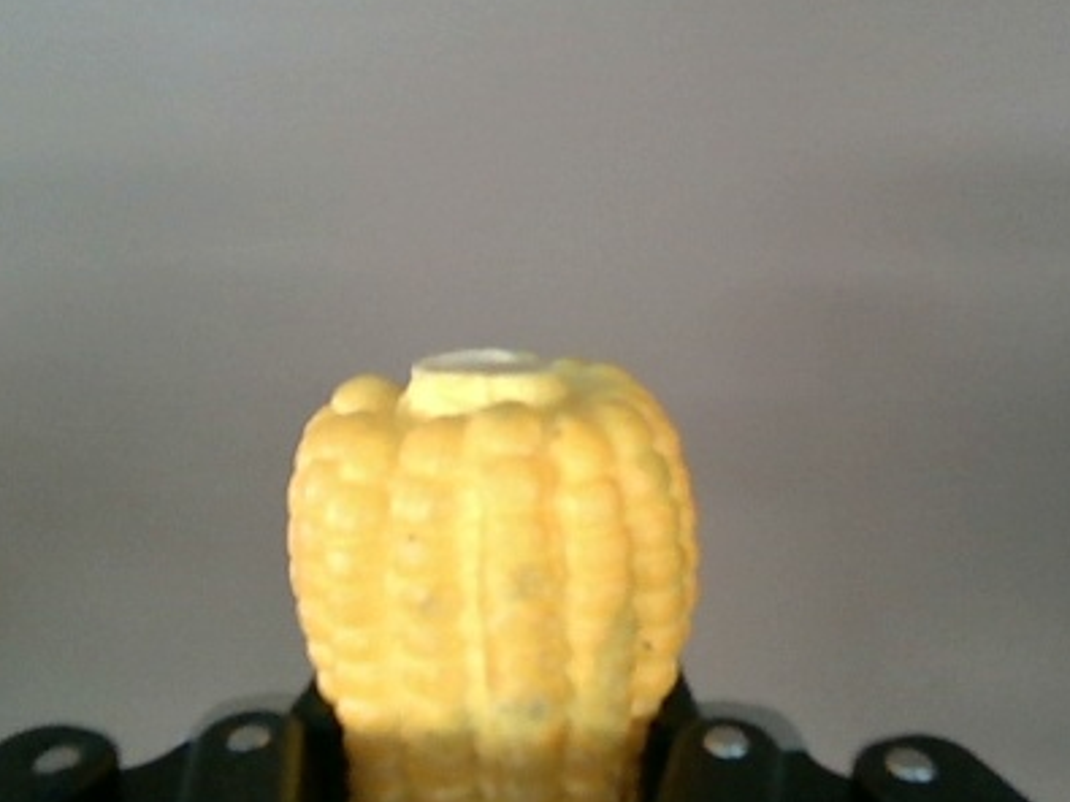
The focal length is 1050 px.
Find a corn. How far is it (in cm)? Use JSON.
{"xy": [488, 516], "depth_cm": 12.1}
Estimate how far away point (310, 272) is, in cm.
36.1
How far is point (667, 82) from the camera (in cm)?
32.9
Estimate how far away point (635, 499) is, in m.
0.12
